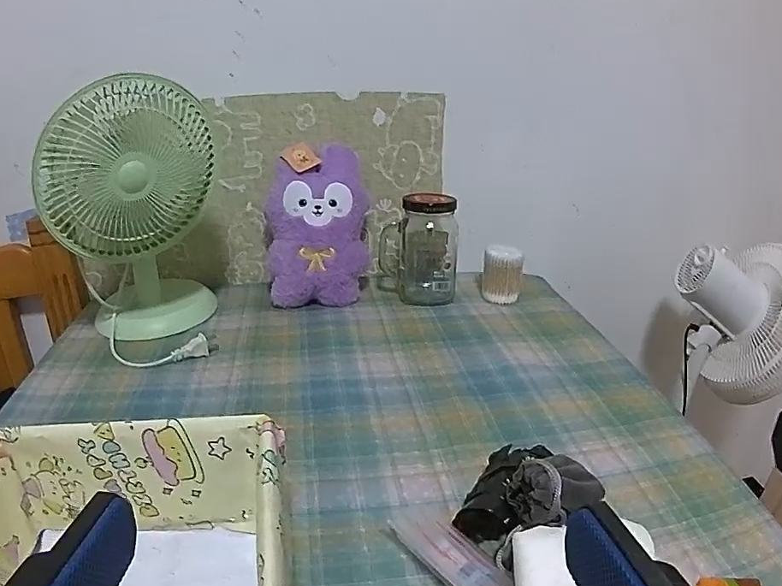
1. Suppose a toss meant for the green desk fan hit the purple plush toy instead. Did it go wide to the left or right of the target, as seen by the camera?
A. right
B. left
A
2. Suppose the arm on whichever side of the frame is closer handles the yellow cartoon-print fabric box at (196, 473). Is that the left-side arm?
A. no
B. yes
B
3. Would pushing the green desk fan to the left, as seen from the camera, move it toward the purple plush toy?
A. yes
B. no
B
